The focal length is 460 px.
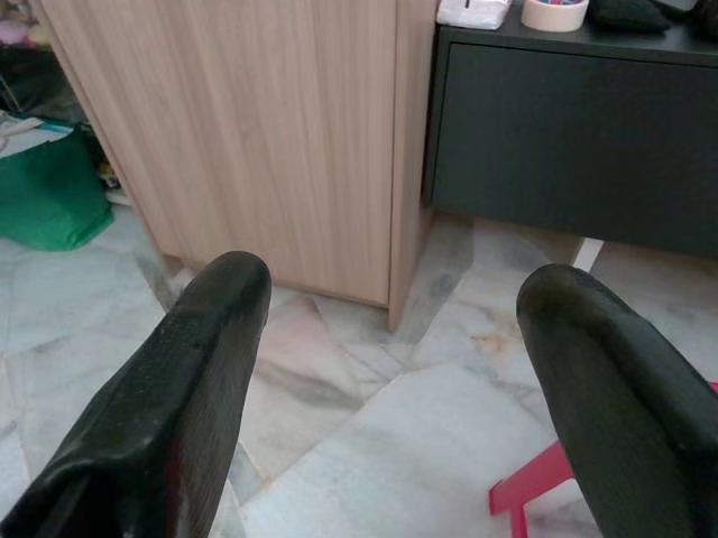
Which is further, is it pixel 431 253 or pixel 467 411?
pixel 431 253

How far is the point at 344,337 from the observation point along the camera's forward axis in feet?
3.148

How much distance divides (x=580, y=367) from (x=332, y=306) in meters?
0.946

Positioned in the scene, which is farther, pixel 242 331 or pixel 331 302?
pixel 331 302

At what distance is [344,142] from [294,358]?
461 millimetres

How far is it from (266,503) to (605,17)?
35.76 inches

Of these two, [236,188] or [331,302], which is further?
[331,302]

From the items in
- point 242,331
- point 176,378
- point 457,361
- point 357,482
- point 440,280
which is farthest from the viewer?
point 440,280

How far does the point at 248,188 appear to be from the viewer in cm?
79.4

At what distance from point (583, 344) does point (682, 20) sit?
83.7 centimetres

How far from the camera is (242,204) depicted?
32.64 inches

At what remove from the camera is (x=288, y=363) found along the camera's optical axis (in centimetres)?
91.7

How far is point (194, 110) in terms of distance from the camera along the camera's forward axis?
0.708 m

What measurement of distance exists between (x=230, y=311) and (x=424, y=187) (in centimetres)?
82.9

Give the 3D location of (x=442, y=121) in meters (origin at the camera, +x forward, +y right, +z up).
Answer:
(0.769, 0.134, 0.252)

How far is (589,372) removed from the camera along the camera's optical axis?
0.076 metres

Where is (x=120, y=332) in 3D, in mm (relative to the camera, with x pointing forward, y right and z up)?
(976, -522, -133)

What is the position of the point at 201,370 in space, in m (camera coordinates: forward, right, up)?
(0.064, -0.023, -0.014)

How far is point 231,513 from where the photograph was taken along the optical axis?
2.381 feet

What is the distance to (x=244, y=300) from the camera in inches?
3.36

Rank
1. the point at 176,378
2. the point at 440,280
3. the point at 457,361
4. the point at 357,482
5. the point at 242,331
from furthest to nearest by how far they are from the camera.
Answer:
1. the point at 440,280
2. the point at 457,361
3. the point at 357,482
4. the point at 242,331
5. the point at 176,378

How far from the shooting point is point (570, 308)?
0.085 m
